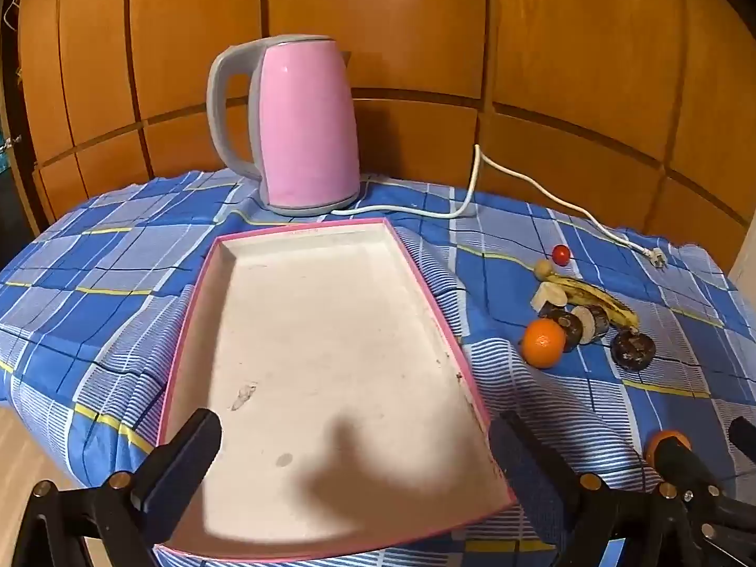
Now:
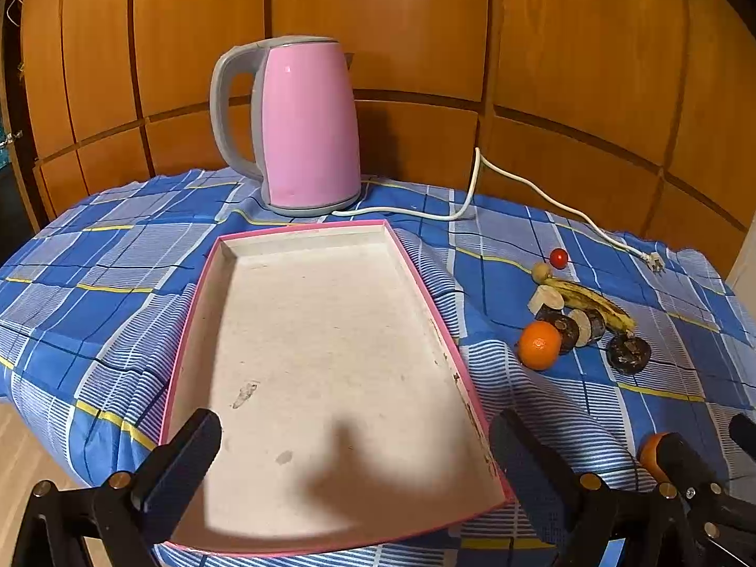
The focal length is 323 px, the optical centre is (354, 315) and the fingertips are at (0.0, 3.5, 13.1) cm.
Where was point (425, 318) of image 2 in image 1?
[427, 316]
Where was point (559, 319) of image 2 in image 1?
[563, 316]
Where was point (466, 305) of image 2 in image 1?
[467, 303]
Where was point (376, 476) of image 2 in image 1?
[376, 478]
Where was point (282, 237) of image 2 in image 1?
[280, 236]
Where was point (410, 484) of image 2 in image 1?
[411, 487]
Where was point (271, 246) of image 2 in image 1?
[269, 245]
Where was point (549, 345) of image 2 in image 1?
[553, 342]
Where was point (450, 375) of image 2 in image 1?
[453, 375]
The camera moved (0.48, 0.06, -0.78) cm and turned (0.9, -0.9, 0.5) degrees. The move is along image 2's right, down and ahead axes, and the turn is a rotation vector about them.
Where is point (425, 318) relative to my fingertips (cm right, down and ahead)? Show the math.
Same point in image 1: (427, 316)
Lens distortion: small
With the camera's turn undone = (427, 316) rotated by (-0.9, 0.9, -0.5) degrees = (432, 320)
Parallax in x = 432 - 425 = 7 px, too small to triangulate
Estimated depth ≈ 25.0 cm
Right of the camera = (x - centre x) × depth / focal length = (425 - 354) × 25.0 / 323 = 5.5 cm
Down from the camera = (y - centre y) × depth / focal length = (318 - 315) × 25.0 / 323 = 0.2 cm
Offset = (right, down, depth) - fingertips = (5.5, 0.2, 25.0) - (0.0, 3.5, 13.1) = (5.5, -3.3, 11.9) cm
Between the fingers? no
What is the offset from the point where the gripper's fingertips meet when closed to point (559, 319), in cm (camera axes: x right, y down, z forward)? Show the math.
Same point in image 1: (563, 316)
Lens distortion: too large to triangulate
Estimated depth ≈ 25.0 cm
Right of the camera ≈ 18.7 cm
Down from the camera ≈ 0.4 cm
Offset = (right, down, depth) - fingertips = (18.7, 0.4, 25.0) - (0.0, 3.5, 13.1) = (18.7, -3.1, 11.9) cm
Between the fingers? no
